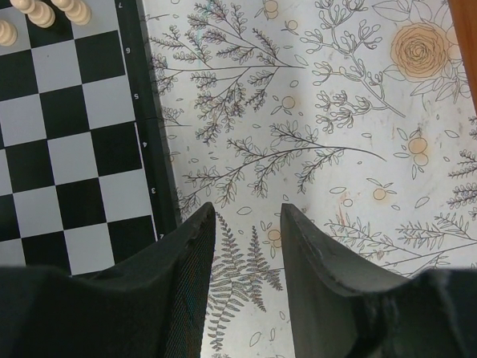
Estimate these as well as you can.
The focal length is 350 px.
> distance left right from fingers to the board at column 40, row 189?
[A] left 14cm
[B] right 14cm
[A] left 14cm
> What is the projected distance from the fingertips to the board along the approach direction?
[A] 3cm
[B] 4cm
[C] 6cm
[C] 6cm
